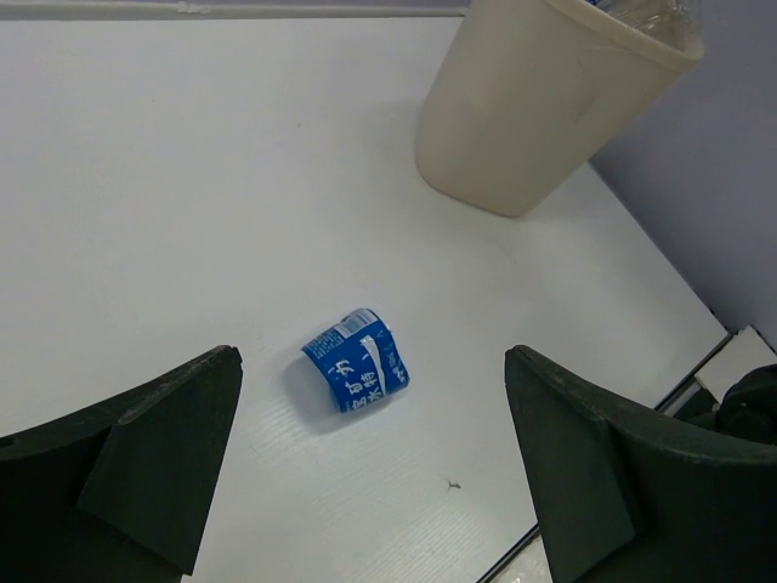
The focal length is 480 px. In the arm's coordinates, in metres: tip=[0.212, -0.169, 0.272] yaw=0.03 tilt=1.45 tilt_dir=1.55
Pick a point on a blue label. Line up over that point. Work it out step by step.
Blue label: at (355, 355)
Where the gripper would land: (260, 490)
Error right in the picture ≈ 0.055 m
Error up in the picture ≈ 0.096 m
Picture right, in the arm's axes = (cos(yaw), sin(yaw)) = (cos(0.03), sin(0.03)) = (1.000, 0.030)
Picture up, in the arm's axes = (-sin(yaw), cos(yaw)) = (-0.030, 1.000)
Move = error right × picture right + error up × picture up = 0.055 × (1.000, 0.030) + 0.096 × (-0.030, 1.000) = (0.052, 0.098) m
New position = tip + move = (0.212, -0.169) + (0.052, 0.098) = (0.264, -0.071) m
Distance to move = √(0.052² + 0.098²) = 0.111 m
Lined up already (within 0.02 m)? 0.111 ≥ 0.02, so no
